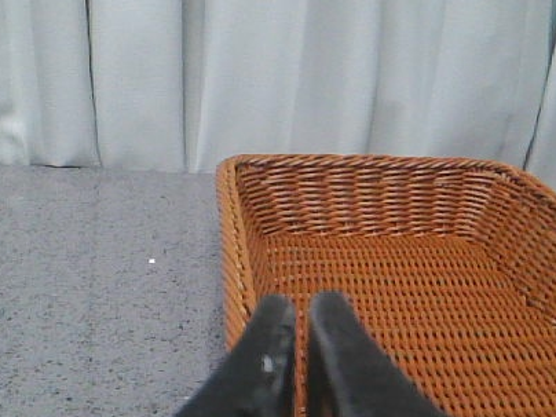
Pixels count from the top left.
1. what is distance of pixel <362, 231> to the camera
Give it in centimeters.
52.6 cm.
2. I'd like the distance from the camera to pixel <39, 204>. Give it in centimeters.
56.9 cm.
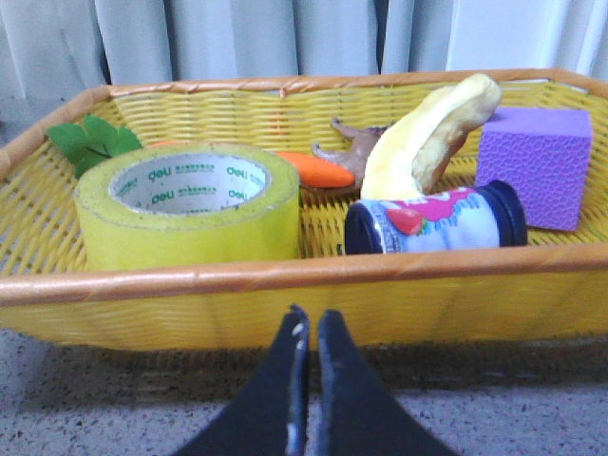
3. what is distance of pixel <107, 46> to the camera
Give it in centimeters.
56.7 cm.
4. I'd like the distance from the camera to pixel <70, 381>. Give it in centimeters.
19.6 cm.
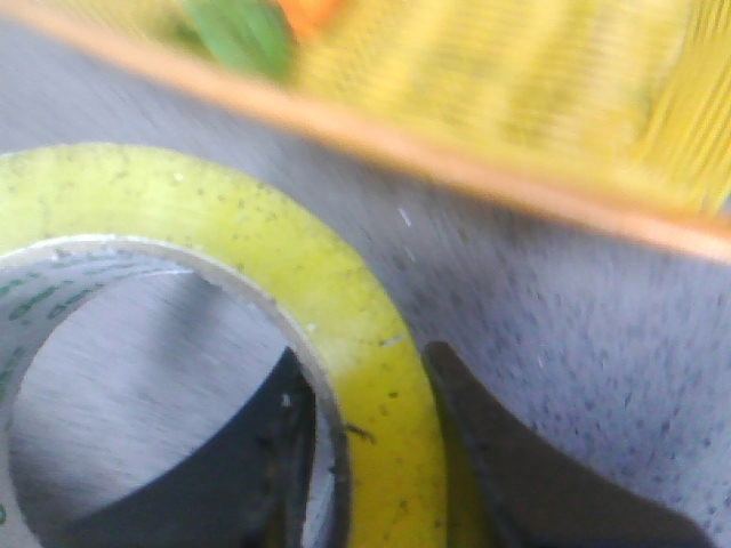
5. what is distance of pixel <621, 298> to the camera
Give it in centimeters.
19.8 cm.
6. I'd like the distance from the camera to pixel <338, 211>. Give it in centimeters.
23.2 cm.
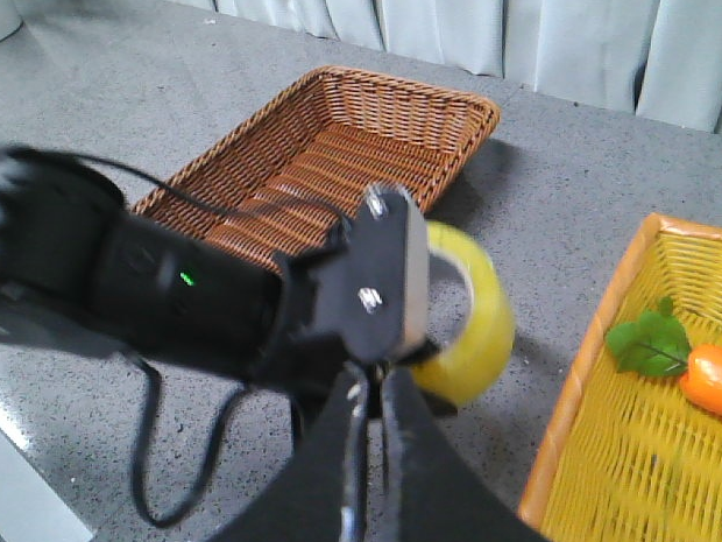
7. what is distance of pixel <630, 134> to the camera
Give it in centimeters.
58.8 cm.
8. I'd like the distance from the camera to pixel <170, 98>. Give it in centimeters.
79.2 cm.
